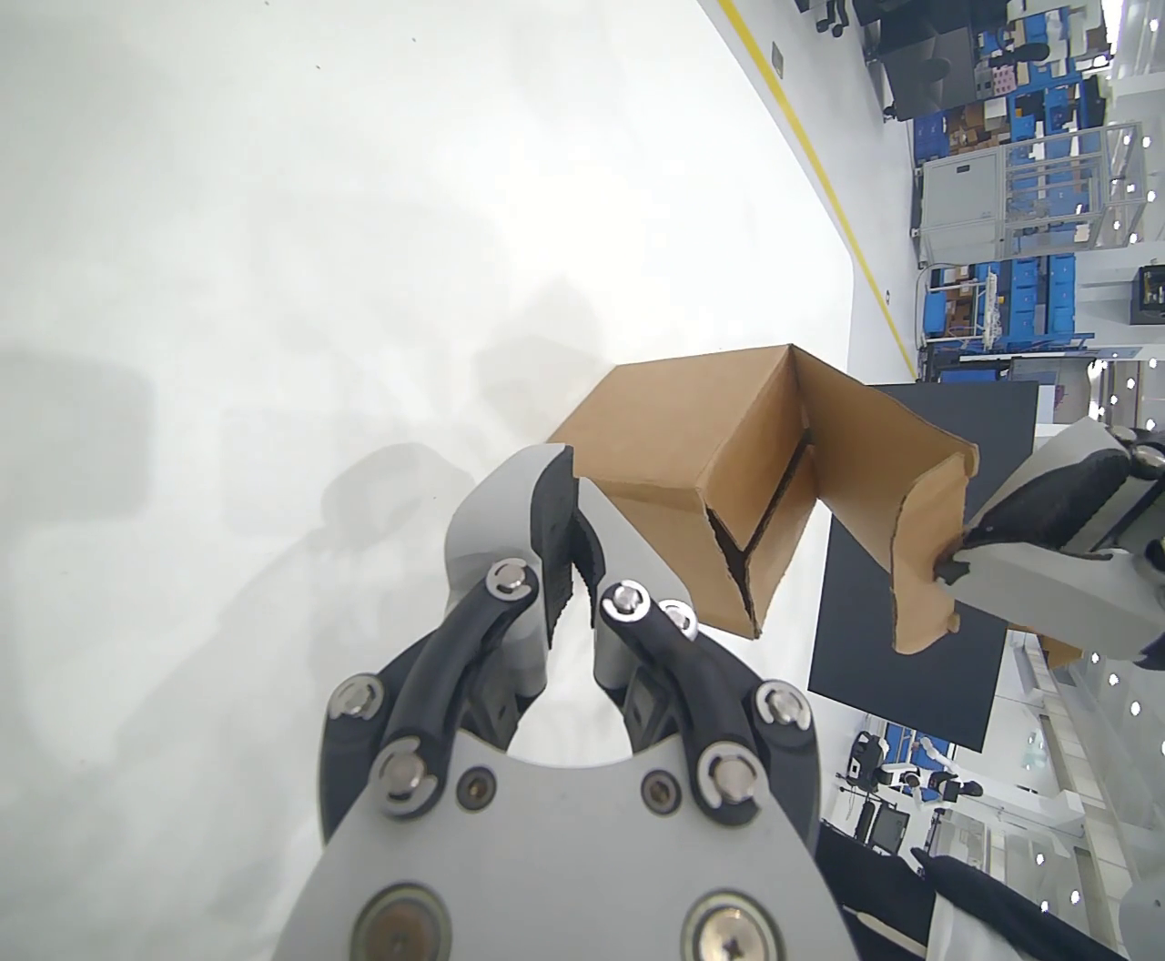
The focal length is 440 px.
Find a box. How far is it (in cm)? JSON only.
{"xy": [717, 455], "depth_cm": 12.9}
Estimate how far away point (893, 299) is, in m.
4.089
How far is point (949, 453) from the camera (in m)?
0.098
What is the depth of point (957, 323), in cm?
552.7
